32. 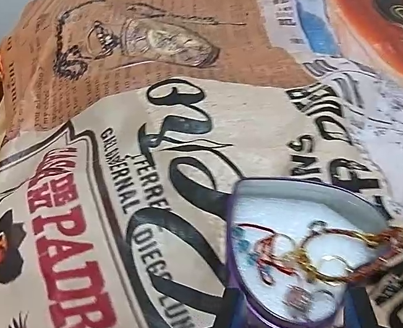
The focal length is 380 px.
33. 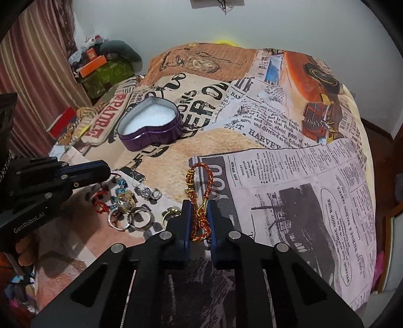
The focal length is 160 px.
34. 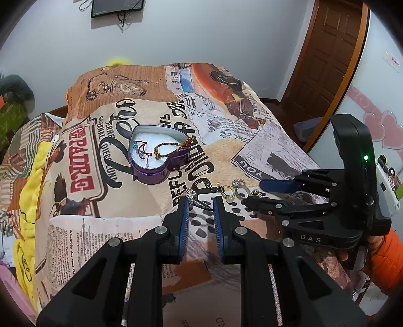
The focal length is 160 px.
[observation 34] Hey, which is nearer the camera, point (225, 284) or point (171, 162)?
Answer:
point (225, 284)
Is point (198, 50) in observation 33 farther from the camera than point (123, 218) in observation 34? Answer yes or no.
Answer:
yes
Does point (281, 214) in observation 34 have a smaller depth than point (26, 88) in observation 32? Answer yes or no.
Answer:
yes
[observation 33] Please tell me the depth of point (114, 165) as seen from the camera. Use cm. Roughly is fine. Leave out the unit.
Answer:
21
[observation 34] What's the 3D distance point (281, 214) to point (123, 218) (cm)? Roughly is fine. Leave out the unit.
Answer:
17
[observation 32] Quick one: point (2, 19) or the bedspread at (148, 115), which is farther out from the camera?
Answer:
point (2, 19)
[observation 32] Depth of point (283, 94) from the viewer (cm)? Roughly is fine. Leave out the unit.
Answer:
37
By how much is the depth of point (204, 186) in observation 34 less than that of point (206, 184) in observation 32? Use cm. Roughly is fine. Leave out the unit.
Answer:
7
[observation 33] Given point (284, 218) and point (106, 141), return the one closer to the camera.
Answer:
point (284, 218)
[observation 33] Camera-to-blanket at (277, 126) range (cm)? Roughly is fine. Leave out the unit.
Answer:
20
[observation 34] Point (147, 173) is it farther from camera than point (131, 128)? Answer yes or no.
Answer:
no
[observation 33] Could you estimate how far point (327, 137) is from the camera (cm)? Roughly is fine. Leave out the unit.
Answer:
19
